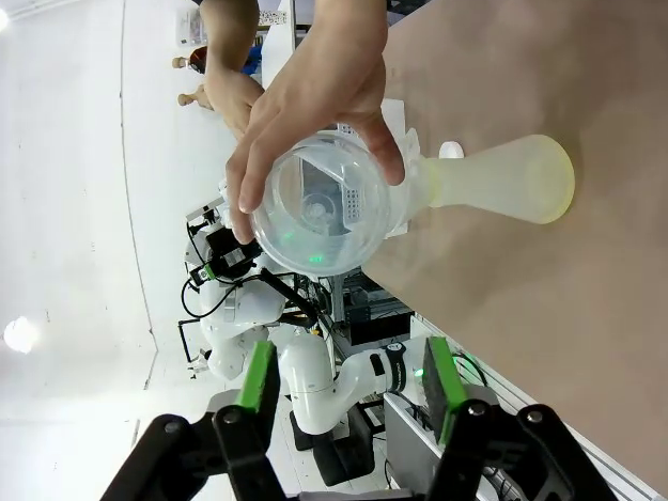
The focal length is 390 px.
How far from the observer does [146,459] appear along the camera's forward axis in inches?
3.31

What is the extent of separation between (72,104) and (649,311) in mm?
4918

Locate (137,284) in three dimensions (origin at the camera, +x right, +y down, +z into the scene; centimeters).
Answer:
(-230.7, 39.7, 416.0)

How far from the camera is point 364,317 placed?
2022 mm

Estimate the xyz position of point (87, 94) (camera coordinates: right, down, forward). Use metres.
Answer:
(-2.805, -1.779, 3.543)

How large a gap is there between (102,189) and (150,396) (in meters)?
2.328

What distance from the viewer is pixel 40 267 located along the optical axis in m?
3.682

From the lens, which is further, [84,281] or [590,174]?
[84,281]

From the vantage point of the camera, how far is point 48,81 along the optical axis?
3329 millimetres

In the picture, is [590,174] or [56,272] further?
[56,272]

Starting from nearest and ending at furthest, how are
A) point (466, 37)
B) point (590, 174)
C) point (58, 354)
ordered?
point (590, 174) < point (466, 37) < point (58, 354)

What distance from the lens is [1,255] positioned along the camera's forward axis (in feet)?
11.361

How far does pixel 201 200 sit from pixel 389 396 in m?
3.678

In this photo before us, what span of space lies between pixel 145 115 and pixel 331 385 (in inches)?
160.87

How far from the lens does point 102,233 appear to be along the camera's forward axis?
390.8cm

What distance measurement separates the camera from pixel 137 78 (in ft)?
12.198

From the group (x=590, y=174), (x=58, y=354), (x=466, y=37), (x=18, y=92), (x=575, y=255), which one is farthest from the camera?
(x=58, y=354)

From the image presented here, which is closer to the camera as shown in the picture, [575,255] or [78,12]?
[575,255]

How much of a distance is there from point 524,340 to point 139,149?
14.405 feet

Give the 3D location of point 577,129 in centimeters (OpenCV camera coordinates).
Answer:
(26.6, -13.3, 35.2)

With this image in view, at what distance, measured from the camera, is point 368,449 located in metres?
2.373

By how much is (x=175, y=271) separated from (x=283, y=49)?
3.300 m

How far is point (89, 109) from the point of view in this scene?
359.2 cm
